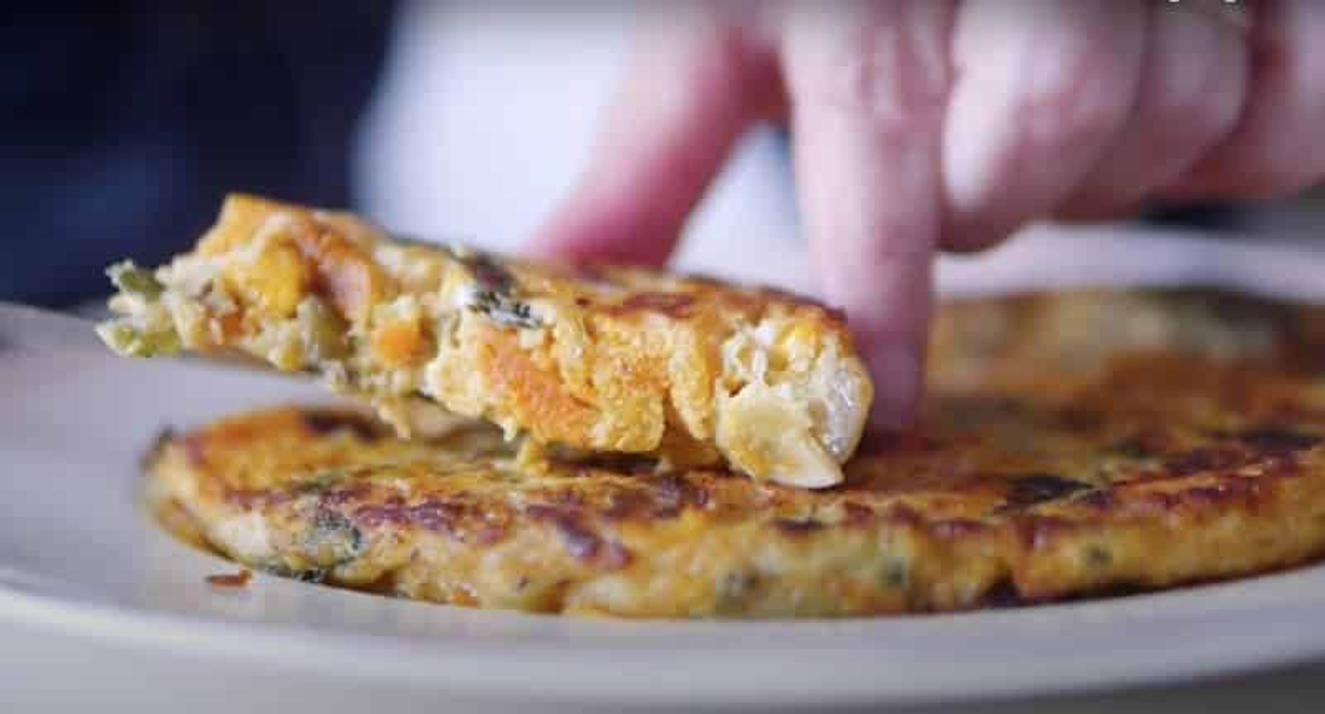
Input: The vegetable omelette at (512,342) — how long is it? Answer in a sentence.
Output: I'd say 3.5 inches.
Input: What distance is the vegetable omelette at (512,342) from the camera at? Tell me briefly.
Output: 11.0 inches or so.
